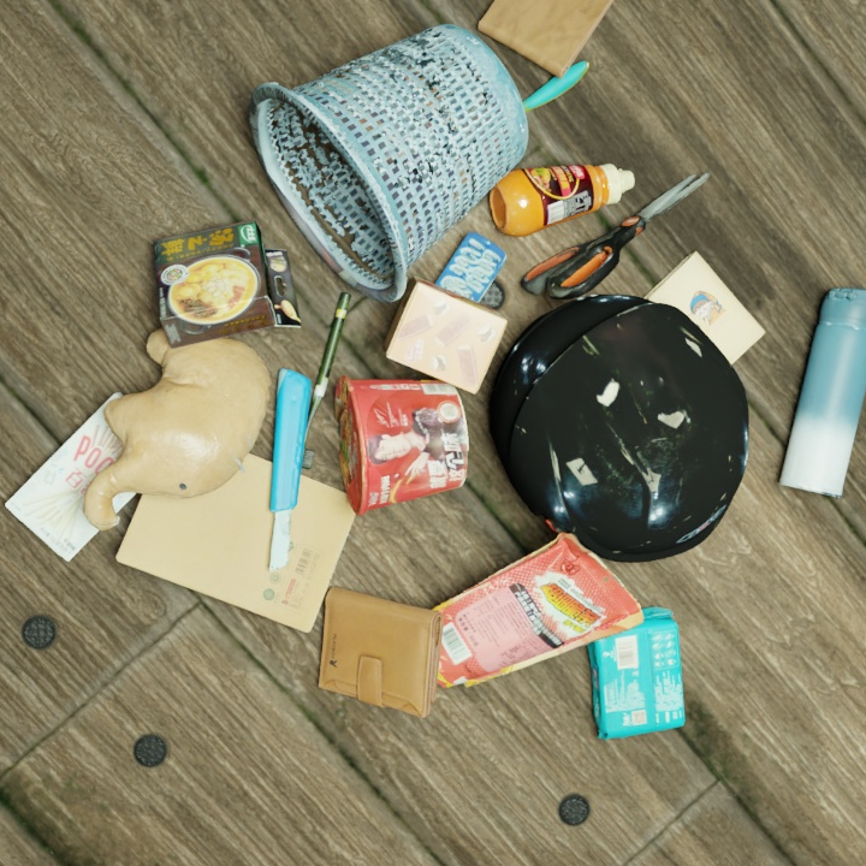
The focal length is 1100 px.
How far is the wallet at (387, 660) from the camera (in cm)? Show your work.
Opposite edges: (321, 638), (438, 667)
True size ≈ 12.1 cm
Size in pixels = √((438 - 321)² + (667 - 638)²) = 121 px
Depth = focal length · true size / size in pixels = 1100 · 12.1 / 121 = 110.0 cm
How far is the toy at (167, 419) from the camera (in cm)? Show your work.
Opposite edges: (220, 338), (104, 530)
True size ≈ 21.2 cm
Size in pixels = √((220 - 104)² + (530 - 338)²) = 224 px
Depth = focal length · true size / size in pixels = 1100 · 21.2 / 224 = 104.1 cm
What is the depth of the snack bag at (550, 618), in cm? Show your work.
Opposite edges: (436, 678), (639, 603)
True size ≈ 21.2 cm
Size in pixels = √((639 - 436)² + (678 - 603)²) = 216 px
Depth = focal length · true size / size in pixels = 1100 · 21.2 / 216 = 108.0 cm
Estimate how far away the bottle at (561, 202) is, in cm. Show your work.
Opposite edges: (493, 222), (631, 171)
True size ≈ 14.9 cm
Size in pixels = √((631 - 493)² + (222 - 171)²) = 147 px
Depth = focal length · true size / size in pixels = 1100 · 14.9 / 147 = 111.5 cm
